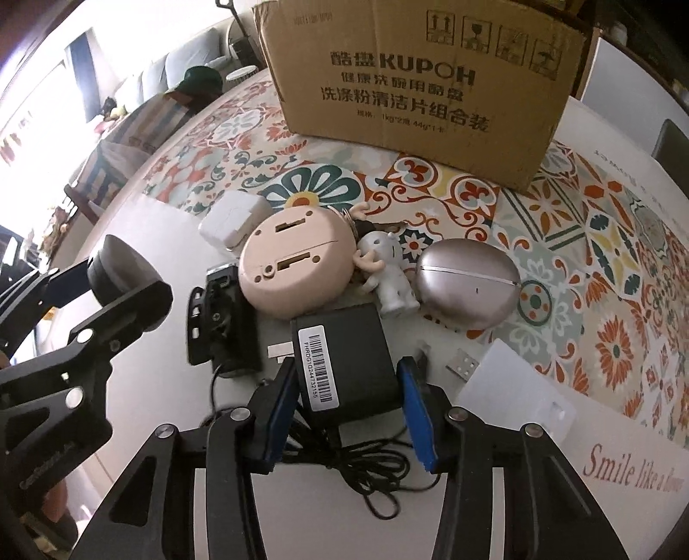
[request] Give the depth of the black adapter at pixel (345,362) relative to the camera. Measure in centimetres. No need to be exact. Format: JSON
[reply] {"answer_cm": 11}
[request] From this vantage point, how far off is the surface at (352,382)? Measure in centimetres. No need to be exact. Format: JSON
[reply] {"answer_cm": 10}
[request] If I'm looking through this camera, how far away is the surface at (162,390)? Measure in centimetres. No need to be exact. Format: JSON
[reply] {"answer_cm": 15}
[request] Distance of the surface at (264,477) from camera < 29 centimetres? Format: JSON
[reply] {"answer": true}
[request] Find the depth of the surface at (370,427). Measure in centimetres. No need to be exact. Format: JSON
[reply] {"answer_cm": 13}
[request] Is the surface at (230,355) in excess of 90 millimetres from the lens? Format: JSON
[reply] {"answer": true}
